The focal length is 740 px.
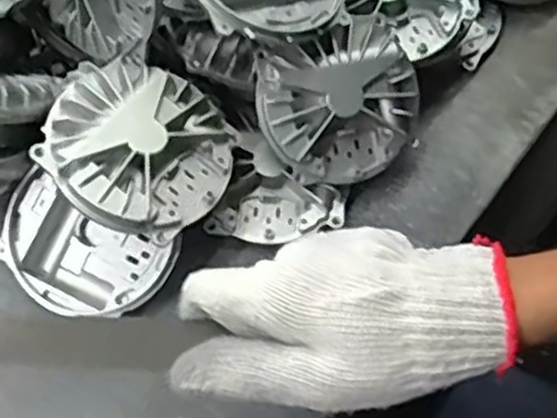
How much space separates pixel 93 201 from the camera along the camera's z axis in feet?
1.35

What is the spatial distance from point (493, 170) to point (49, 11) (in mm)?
329

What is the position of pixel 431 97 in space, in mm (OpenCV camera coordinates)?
(119, -86, 566)

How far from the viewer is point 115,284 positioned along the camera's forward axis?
0.47 meters

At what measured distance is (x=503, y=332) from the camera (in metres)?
0.33

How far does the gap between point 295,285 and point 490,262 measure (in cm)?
9.7

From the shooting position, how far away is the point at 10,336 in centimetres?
33.5

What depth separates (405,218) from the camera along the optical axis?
1.685 feet

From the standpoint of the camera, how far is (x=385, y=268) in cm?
34.6

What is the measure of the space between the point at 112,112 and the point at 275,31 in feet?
0.36

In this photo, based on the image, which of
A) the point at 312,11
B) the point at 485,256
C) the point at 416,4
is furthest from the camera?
the point at 416,4

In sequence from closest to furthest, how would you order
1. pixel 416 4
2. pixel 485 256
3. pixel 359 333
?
pixel 359 333
pixel 485 256
pixel 416 4

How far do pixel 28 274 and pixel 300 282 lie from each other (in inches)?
8.50

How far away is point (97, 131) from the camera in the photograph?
1.398 feet

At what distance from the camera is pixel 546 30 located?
1.954 feet

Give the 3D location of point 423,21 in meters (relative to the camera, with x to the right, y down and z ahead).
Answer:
(0.104, -0.134, 0.517)

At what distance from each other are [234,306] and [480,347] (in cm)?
11.3

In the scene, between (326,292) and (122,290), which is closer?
(326,292)

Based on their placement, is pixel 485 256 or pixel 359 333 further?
pixel 485 256

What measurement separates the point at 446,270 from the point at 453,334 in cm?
3.3

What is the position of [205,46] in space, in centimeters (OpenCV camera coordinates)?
(-4.8, -10.7, 48.3)

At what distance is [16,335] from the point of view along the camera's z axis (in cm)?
33.6

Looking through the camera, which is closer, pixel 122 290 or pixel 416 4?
pixel 122 290
